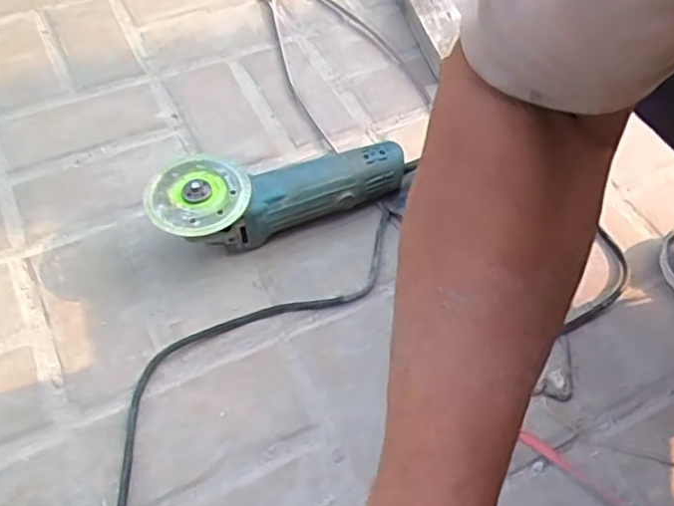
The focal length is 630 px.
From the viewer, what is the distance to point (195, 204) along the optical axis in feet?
2.012

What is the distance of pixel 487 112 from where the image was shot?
0.915 feet

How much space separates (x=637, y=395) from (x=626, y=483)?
8.5cm

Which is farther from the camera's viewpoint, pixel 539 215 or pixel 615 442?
pixel 615 442

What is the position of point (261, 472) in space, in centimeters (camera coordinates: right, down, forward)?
(-6.6, 19.3, 55.8)

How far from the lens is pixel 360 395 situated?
0.598m

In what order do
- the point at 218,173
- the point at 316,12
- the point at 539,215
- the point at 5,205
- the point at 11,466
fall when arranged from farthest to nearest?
the point at 316,12
the point at 5,205
the point at 218,173
the point at 11,466
the point at 539,215

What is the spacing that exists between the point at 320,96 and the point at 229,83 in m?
0.128

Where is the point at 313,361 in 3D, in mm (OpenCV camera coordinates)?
(-23, 105, 616)

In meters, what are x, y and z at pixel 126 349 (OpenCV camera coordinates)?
(-0.206, 0.094, 0.618)

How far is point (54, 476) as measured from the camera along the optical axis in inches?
21.54

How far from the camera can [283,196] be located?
652 millimetres

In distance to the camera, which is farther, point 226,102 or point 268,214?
point 226,102

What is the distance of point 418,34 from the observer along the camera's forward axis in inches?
35.17

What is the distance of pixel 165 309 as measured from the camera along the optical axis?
64.0 cm

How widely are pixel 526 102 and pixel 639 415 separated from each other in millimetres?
434

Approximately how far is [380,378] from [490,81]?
37.7cm

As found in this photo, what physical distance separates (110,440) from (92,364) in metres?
0.082

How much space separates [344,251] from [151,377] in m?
0.236

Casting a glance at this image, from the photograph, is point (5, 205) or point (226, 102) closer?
point (5, 205)

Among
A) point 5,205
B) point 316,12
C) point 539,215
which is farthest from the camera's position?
point 316,12

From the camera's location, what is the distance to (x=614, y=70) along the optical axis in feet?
0.822

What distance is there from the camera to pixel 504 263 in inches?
11.03
